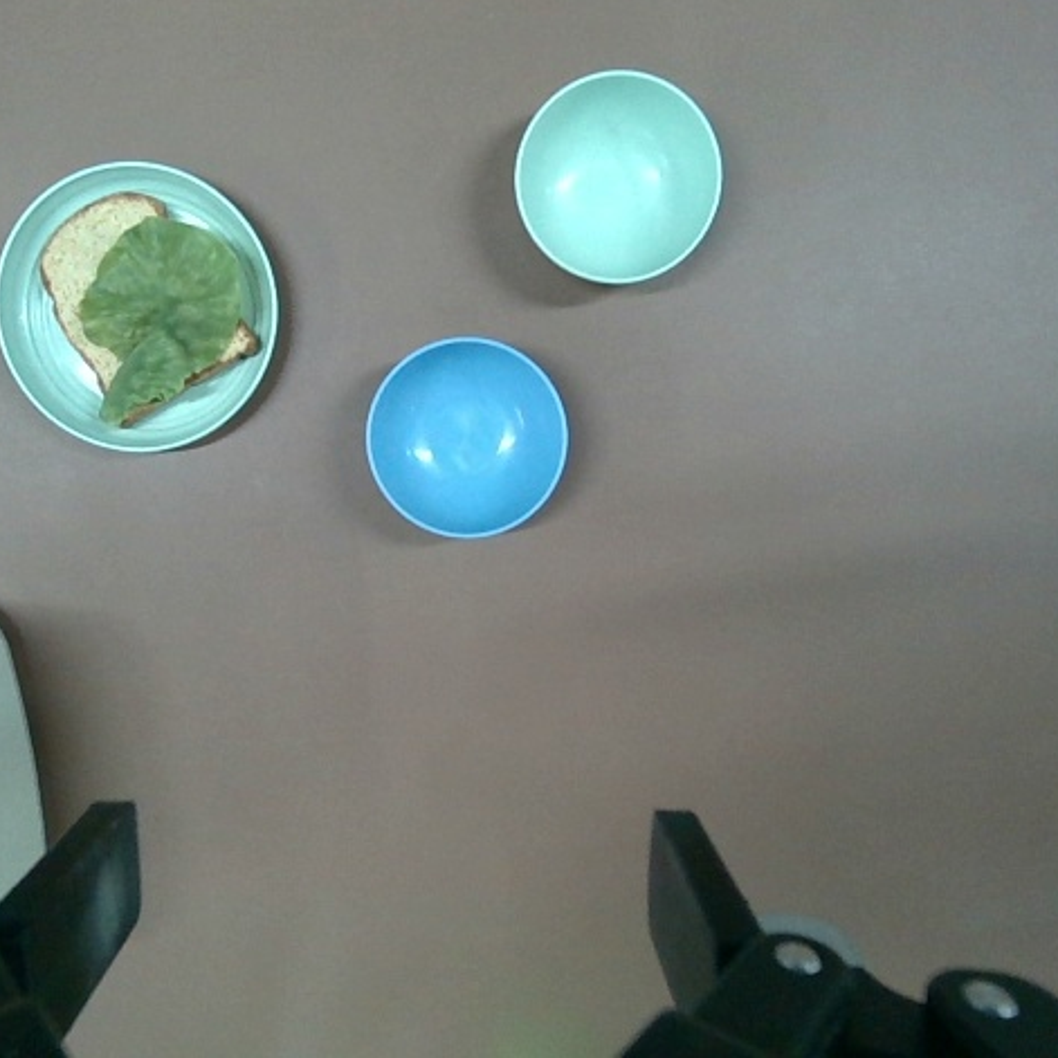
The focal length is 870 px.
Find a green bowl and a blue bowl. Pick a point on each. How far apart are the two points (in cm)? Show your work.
Green bowl: at (618, 158), depth: about 60.6 cm
Blue bowl: at (466, 418), depth: about 62.7 cm
Difference across the image: about 20.9 cm
Depth difference = 62.7 - 60.6 = 2.1 cm
Distance = sqrt(difference across the image^2 + depth difference^2) = sqrt(20.9^2 + 2.1^2) = 21.0 cm
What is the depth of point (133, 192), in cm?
60.3
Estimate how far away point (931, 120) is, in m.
0.611
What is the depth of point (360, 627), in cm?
65.8
